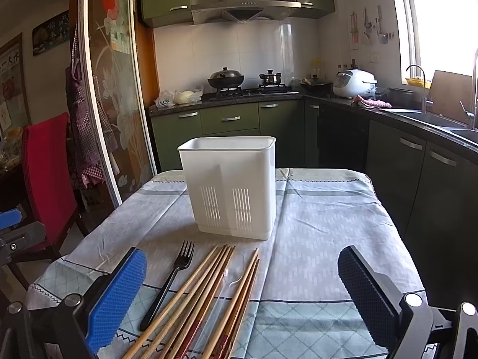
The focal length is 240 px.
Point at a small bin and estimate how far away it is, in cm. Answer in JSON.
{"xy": [229, 174], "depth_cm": 33.6}
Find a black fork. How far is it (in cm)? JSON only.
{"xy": [182, 262], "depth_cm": 34.5}
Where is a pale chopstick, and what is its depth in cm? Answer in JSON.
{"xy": [206, 262], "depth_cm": 34.4}
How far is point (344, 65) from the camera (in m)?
1.812
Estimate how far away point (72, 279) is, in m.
0.307
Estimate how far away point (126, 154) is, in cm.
125.0
